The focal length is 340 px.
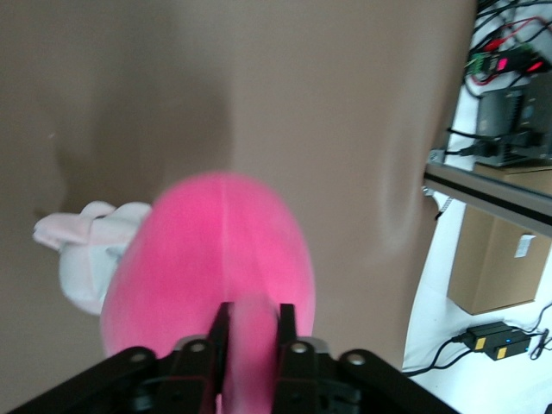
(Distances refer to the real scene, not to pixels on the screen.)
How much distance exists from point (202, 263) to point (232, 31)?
345 millimetres

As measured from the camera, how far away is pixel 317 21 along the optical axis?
437mm

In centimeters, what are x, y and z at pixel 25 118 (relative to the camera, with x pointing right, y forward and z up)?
(-29.4, 38.5, 10.7)

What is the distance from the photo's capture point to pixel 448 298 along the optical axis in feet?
2.274

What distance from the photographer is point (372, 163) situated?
0.530m

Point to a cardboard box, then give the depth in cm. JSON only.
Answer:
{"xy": [500, 259], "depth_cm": 62.1}

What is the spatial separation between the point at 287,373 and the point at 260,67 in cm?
41.3

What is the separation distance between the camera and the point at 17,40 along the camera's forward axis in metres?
0.360

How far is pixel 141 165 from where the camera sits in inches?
17.29

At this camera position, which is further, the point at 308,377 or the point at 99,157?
the point at 99,157

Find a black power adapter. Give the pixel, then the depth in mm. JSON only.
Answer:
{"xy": [495, 338], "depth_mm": 755}

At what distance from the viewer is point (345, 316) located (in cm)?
62.1

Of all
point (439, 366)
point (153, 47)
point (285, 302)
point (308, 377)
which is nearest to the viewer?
point (308, 377)

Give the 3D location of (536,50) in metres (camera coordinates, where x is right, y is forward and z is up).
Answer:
(0.424, 0.545, 0.263)

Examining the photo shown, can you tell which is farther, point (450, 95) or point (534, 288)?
point (534, 288)

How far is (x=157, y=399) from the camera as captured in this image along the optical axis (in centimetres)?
8.6

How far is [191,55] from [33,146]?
219 millimetres

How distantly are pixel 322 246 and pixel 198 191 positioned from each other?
0.375m

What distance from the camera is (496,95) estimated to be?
1.779ft
